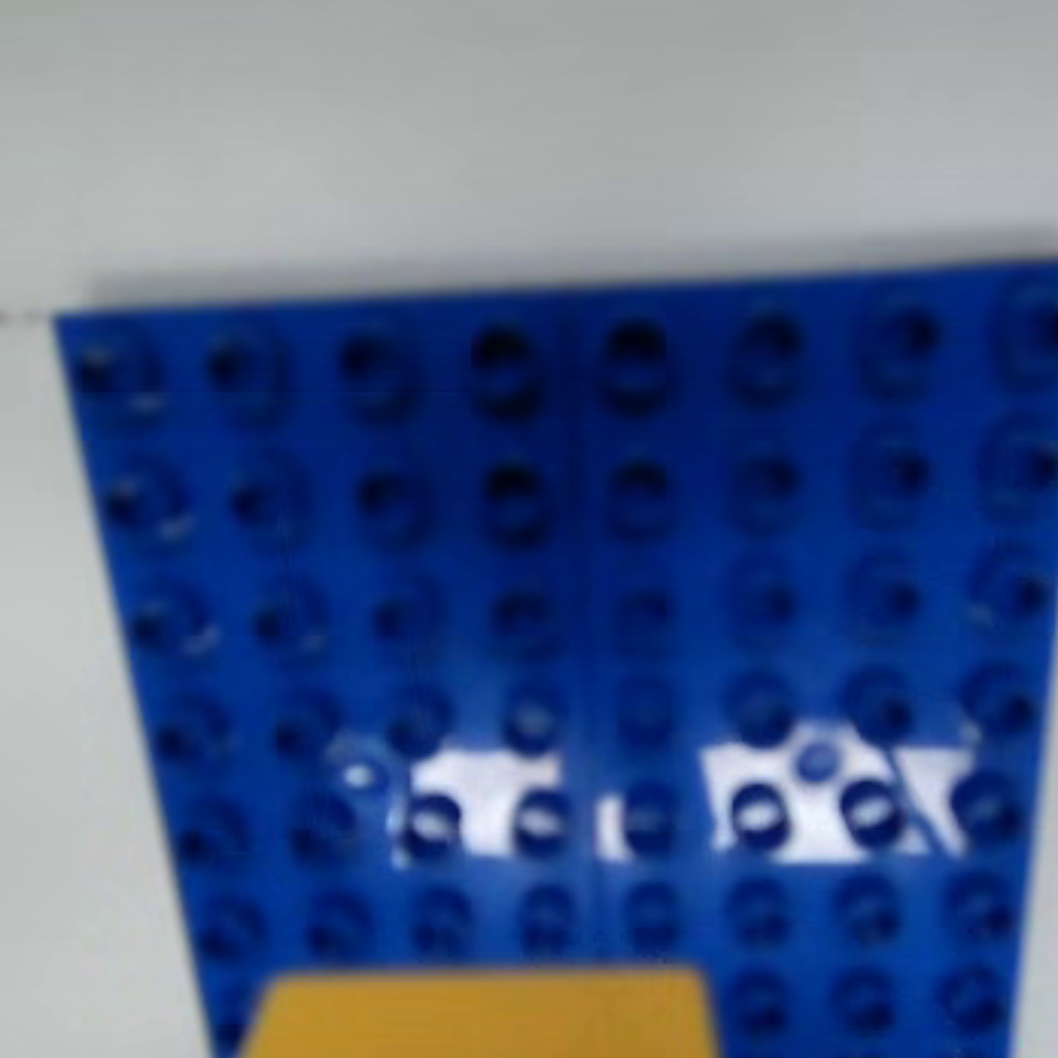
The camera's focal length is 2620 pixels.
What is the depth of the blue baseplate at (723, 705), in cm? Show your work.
Physical size ≈ 10.0 cm
Endpoints: (145, 737), (1049, 688)
Size in the image = √((1049 - 145)² + (737 - 688)²) = 905 px
Distance from the camera = focal length × physical size / size in the image = 2620 × 10.0 / 905 = 29.0 cm
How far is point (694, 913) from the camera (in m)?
0.300
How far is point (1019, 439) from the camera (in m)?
0.282
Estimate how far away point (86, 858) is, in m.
0.299
